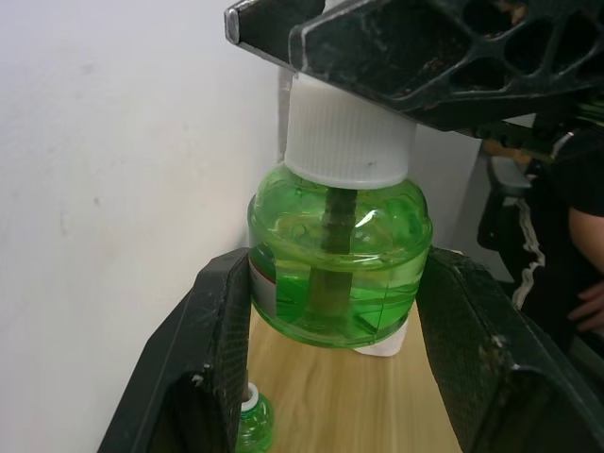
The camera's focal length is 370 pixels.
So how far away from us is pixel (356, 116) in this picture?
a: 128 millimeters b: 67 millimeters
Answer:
b: 67 millimeters
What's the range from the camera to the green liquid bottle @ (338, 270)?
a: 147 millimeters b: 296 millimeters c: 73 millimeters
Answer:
c: 73 millimeters
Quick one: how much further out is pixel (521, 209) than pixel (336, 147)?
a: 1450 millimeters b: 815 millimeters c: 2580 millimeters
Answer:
b: 815 millimeters
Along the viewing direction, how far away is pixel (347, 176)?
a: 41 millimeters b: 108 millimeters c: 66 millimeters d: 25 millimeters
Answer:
c: 66 millimeters
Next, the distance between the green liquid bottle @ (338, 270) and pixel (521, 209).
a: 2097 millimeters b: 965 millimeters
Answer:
b: 965 millimeters
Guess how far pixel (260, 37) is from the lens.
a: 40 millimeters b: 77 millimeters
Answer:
b: 77 millimeters
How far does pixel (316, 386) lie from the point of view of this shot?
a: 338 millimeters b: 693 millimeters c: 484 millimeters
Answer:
a: 338 millimeters
